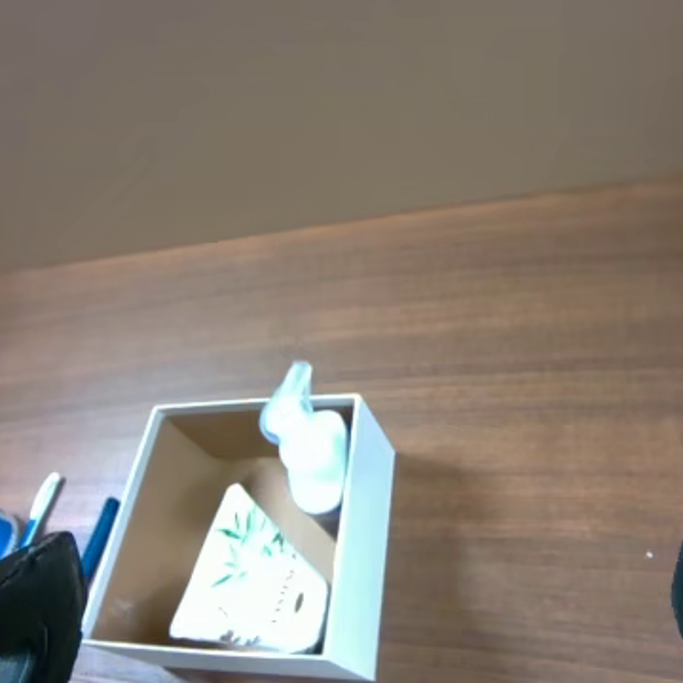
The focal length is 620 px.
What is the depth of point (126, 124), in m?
0.644
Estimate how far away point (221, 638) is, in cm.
30.7
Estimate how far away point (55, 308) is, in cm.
80.4
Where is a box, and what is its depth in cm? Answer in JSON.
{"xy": [207, 452], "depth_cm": 56.8}
